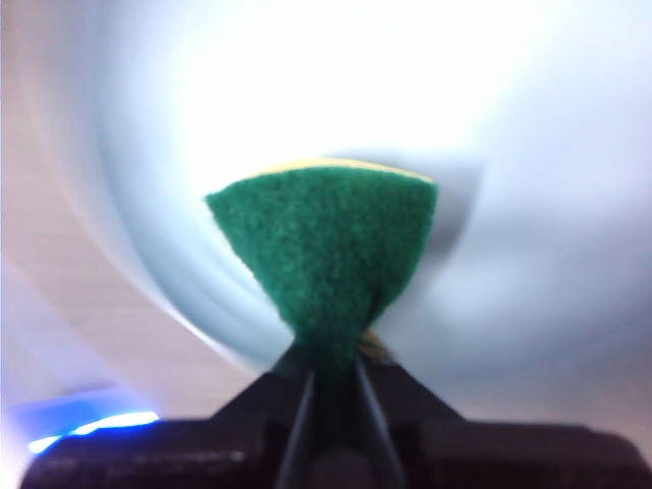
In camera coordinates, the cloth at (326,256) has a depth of 4.6 in.
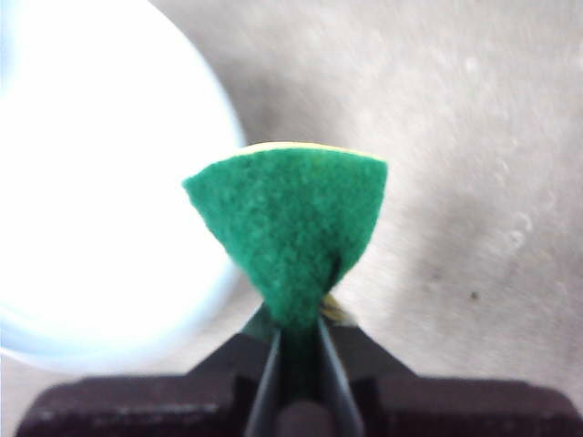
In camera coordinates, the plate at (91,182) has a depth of 9.6 in.
